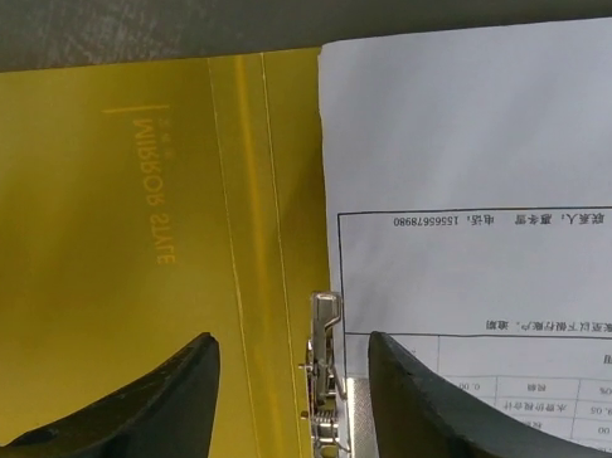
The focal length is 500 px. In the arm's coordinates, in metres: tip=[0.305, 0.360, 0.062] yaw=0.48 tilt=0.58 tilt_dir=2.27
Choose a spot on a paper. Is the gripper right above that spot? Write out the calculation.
Paper: pixel (516, 170)
Spot straight below the gripper: (308, 300)
Gap right in the image ≈ 0.067 m
Gap up in the image ≈ 0.049 m
Image right, in the arm's axes = (cos(yaw), sin(yaw)) = (cos(0.48), sin(0.48)) = (0.887, 0.462)
Image up, in the arm's axes = (-sin(yaw), cos(yaw)) = (-0.462, 0.887)
Move = gap right * image right + gap up * image up = 0.067 * (0.887, 0.462) + 0.049 * (-0.462, 0.887) = (0.037, 0.074) m
New position = tip + move = (0.305, 0.360) + (0.037, 0.074) = (0.342, 0.434) m
Length of the move = sqrt(0.037^2 + 0.074^2) = 0.083 m
Lined up (within 0.02 m)? 0.083 >= 0.02, so no
